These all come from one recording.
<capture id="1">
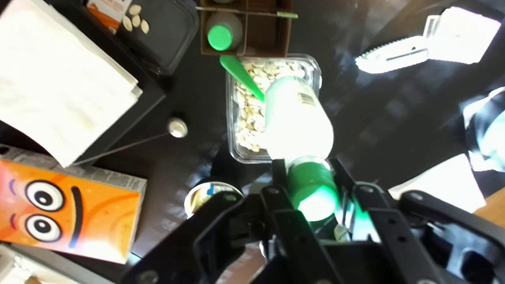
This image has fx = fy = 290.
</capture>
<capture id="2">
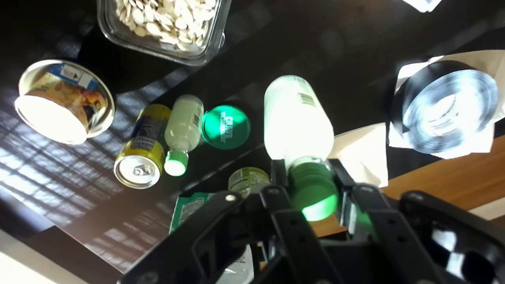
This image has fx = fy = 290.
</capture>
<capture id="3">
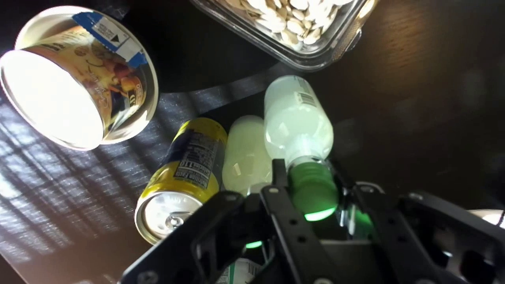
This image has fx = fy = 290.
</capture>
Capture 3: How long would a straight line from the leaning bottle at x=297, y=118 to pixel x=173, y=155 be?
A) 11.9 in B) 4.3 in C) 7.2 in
B
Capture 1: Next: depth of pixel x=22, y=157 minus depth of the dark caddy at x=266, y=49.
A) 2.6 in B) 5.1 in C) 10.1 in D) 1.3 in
B
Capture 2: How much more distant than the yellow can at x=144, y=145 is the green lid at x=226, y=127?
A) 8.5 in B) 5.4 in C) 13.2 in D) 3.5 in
B
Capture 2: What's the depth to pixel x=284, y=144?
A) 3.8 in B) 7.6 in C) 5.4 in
B
